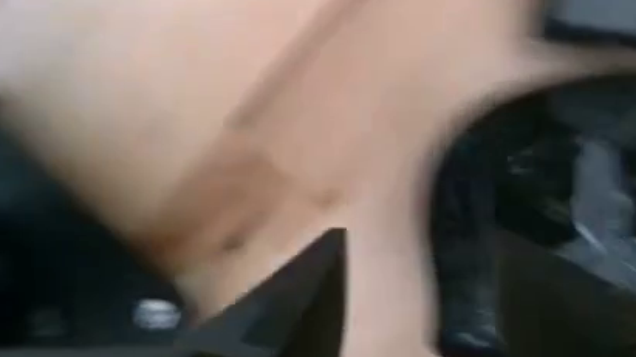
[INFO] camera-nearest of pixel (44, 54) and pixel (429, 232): pixel (429, 232)
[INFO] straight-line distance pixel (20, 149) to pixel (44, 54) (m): 0.037
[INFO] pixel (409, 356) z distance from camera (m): 0.179
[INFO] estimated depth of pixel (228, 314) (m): 0.071
